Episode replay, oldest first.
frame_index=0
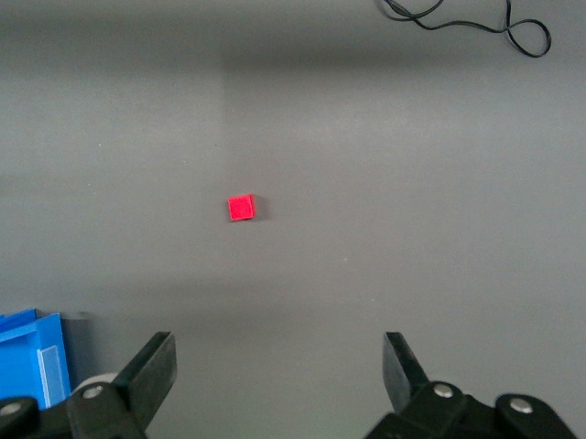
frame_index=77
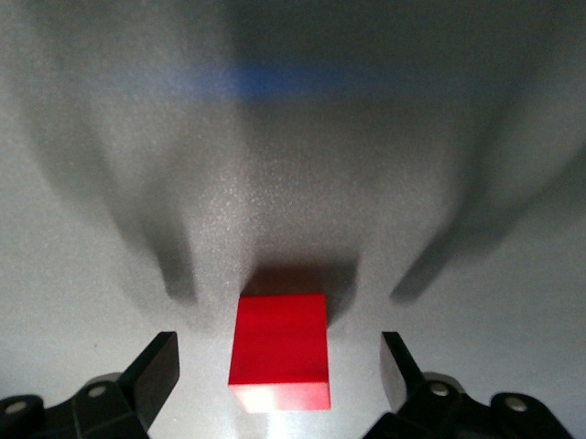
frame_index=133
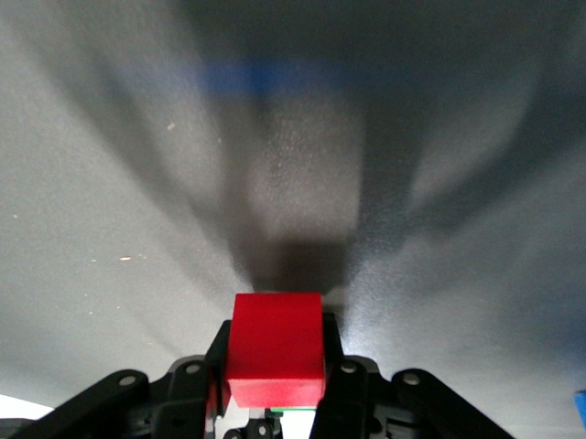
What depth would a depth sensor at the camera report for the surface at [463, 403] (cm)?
Approximately 9.7 cm.
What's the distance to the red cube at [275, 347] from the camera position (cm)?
Approximately 12.5 cm.
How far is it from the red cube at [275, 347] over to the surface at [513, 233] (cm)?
Approximately 9.2 cm.
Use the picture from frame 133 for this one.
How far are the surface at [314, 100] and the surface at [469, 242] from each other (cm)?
Approximately 8.0 cm.
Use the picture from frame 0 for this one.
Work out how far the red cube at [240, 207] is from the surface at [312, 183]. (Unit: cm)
Approximately 12.4 cm.
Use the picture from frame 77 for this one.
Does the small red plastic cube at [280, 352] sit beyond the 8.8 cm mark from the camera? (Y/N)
Y.
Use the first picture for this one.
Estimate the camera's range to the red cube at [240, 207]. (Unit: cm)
Approximately 56.3 cm.
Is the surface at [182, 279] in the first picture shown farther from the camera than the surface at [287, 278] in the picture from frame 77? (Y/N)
Y.
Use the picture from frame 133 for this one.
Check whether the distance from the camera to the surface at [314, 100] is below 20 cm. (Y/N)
Y.
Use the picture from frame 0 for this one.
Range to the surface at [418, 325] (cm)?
Approximately 61.7 cm.
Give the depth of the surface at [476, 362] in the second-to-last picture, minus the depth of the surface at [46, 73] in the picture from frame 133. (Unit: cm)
11.5 cm.
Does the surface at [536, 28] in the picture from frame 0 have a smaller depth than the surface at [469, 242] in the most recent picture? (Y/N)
N.
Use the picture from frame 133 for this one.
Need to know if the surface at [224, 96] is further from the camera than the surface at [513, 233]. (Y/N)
N.
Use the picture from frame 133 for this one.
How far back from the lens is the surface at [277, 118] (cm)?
Approximately 8.7 cm.
